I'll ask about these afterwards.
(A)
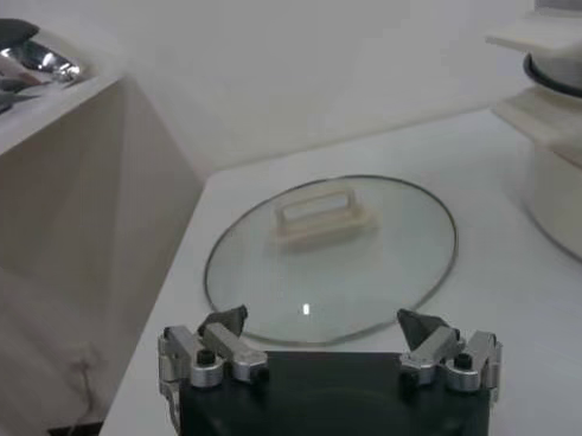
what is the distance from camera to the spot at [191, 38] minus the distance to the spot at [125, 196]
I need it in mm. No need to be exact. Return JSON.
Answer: {"estimate_mm": -151}
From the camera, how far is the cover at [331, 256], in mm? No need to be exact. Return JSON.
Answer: {"estimate_mm": 425}
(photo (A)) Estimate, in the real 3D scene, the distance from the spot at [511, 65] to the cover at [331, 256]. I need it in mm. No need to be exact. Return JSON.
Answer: {"estimate_mm": 428}
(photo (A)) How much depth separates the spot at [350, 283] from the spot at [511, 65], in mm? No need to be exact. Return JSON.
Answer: {"estimate_mm": 192}
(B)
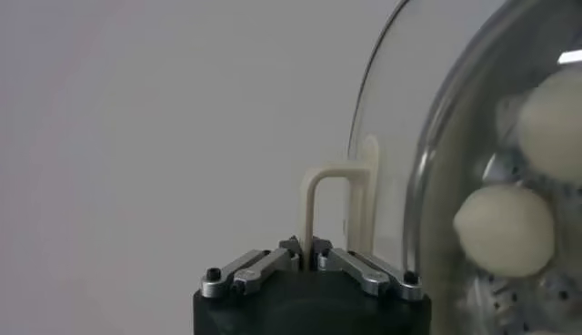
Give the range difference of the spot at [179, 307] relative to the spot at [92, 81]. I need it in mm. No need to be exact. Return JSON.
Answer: {"estimate_mm": 81}
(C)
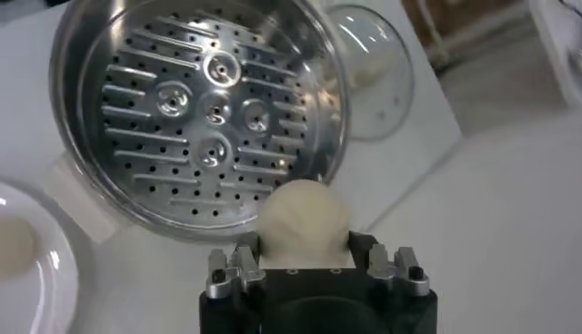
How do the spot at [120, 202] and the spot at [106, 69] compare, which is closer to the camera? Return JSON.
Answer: {"estimate": "spot at [120, 202]"}
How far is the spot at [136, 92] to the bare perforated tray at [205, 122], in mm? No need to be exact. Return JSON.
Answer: {"estimate_mm": 80}
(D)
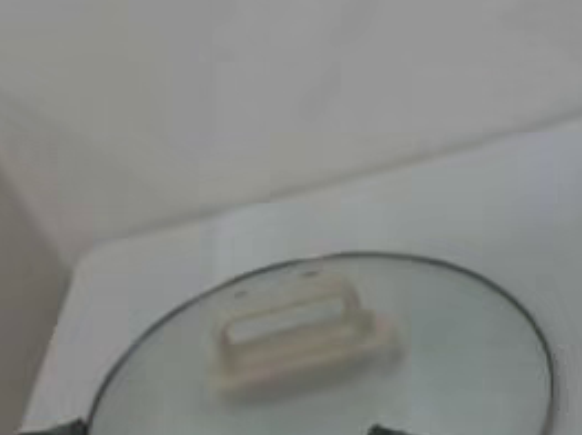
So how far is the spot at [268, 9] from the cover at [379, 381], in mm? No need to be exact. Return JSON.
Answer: {"estimate_mm": 323}
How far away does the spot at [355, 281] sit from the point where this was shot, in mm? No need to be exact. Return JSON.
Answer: {"estimate_mm": 532}
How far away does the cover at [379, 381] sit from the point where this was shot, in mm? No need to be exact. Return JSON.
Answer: {"estimate_mm": 439}
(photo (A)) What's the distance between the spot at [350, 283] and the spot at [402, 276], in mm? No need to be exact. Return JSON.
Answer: {"estimate_mm": 51}
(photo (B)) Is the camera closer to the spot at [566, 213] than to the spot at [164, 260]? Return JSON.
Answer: {"estimate": true}
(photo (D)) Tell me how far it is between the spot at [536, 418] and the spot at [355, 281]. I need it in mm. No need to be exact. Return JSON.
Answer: {"estimate_mm": 174}
